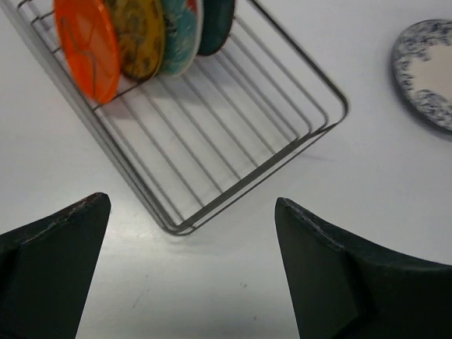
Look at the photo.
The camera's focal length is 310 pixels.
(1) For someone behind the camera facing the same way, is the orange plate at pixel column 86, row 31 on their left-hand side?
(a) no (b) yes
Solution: (b)
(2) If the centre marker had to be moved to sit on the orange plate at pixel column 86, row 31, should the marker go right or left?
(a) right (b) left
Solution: (b)
